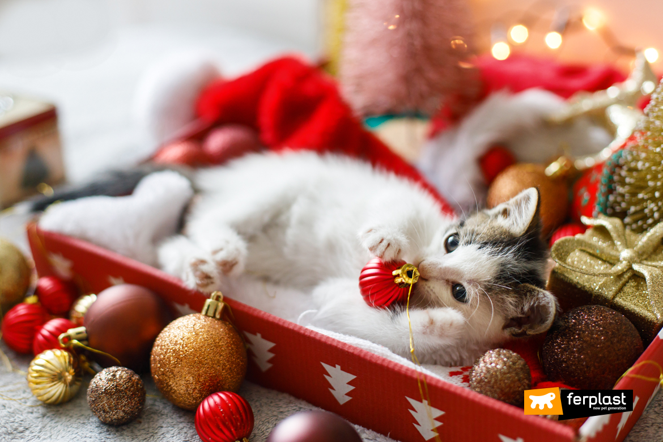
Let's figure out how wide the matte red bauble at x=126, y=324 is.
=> 5.8 centimetres
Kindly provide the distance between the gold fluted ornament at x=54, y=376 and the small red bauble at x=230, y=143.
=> 27.4 centimetres
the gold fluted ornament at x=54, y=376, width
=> 3.5 centimetres
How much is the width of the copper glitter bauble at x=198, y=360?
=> 6.0 centimetres
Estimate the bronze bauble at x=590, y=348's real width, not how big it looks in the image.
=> 6.0 centimetres
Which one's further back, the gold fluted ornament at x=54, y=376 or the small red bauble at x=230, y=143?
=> The small red bauble
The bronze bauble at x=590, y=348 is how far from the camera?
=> 38.0 centimetres
